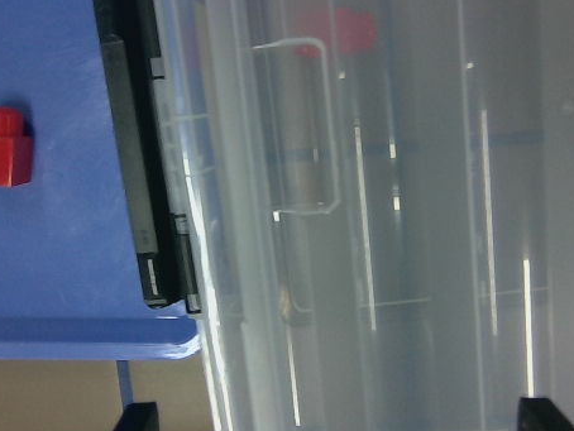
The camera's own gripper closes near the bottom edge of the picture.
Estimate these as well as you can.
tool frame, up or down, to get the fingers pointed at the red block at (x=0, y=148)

up

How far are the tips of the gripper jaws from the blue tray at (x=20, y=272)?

15.3 inches

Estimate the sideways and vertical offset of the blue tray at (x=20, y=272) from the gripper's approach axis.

9.1 inches left, 1.4 inches down

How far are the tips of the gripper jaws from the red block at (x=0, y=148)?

14.3 inches

